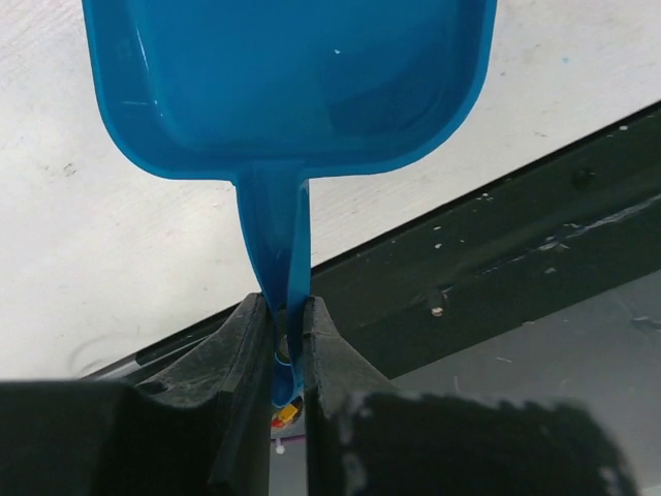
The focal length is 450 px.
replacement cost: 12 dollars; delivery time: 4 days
Q: the depth at point <485, 143>? Measure in centimetres.
A: 27.5 cm
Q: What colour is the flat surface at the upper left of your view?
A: The surface is white.
Q: I need to know: is the bright blue dustpan at <291, 72> over 30 cm from the camera? Answer yes or no.
A: No
Q: Depth estimate for point <172, 227>, please. Measure in centimetres.
A: 28.2 cm
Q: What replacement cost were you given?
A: The replacement cost is 12 dollars.
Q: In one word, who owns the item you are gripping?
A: Unknown
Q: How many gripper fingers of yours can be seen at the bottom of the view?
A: Two fingers
Q: I need the actual distance from the bright blue dustpan at <291, 72> to point <35, 110>, not the on-screen one. Measure in centimetres.
A: 17.7 cm
